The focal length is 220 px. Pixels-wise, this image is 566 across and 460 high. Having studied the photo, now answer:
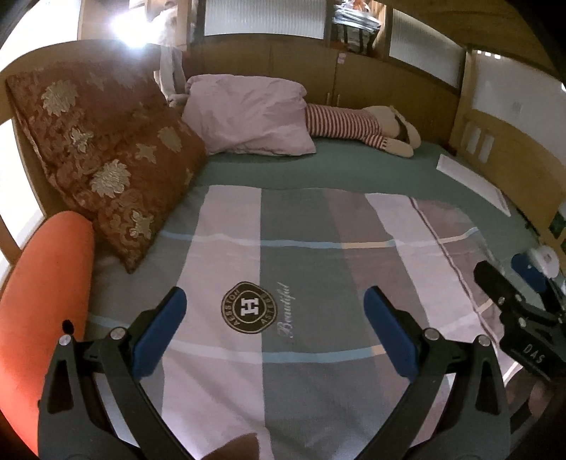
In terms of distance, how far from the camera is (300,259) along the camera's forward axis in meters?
0.37

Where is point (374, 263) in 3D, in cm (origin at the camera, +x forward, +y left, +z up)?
(36.7, -18.5, -6.5)

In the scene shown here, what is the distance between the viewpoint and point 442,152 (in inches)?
43.05

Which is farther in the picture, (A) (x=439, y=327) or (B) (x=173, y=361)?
(A) (x=439, y=327)

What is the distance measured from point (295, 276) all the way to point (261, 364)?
0.15 m

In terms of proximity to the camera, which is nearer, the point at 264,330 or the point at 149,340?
the point at 149,340

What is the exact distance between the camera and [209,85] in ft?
2.23

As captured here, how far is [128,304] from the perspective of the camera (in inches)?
10.52

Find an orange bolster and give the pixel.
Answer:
(42,311)

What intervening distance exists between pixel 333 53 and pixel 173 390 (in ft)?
4.80

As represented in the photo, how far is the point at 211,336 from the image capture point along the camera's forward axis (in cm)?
25.3

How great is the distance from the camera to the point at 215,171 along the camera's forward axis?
592 mm

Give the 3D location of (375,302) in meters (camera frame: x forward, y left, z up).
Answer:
(0.095, -0.050, -0.037)

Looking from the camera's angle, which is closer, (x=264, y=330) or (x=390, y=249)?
(x=264, y=330)

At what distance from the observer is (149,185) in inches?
13.61

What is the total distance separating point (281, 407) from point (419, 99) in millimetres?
1684

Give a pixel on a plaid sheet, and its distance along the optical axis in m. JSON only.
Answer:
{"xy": [304, 269], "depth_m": 0.352}

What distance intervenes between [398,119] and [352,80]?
0.39 metres

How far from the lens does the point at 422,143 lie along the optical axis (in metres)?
1.14
